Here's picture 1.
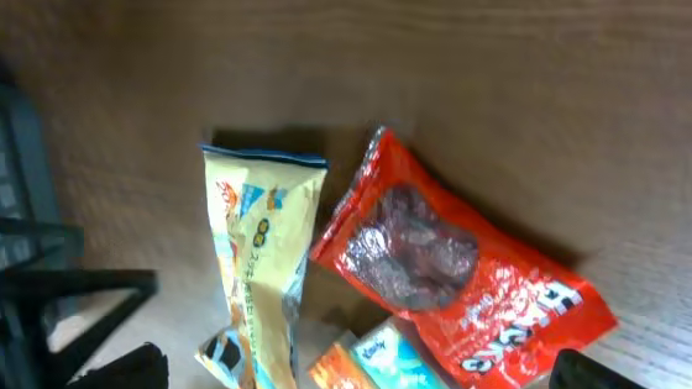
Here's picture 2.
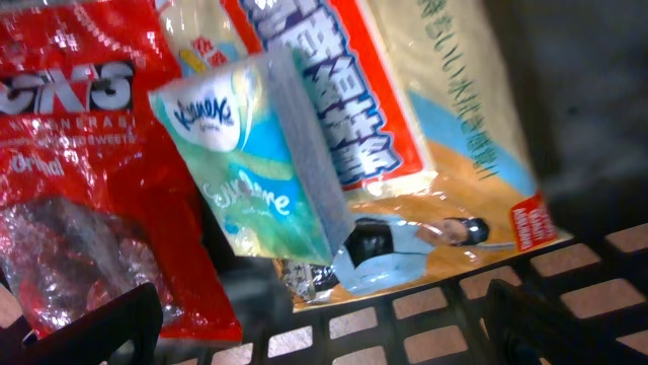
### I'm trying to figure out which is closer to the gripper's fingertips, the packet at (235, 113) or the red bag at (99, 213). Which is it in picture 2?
packet

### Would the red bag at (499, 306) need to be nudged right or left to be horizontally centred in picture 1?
left

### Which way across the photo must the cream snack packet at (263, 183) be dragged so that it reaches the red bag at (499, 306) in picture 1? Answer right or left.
right

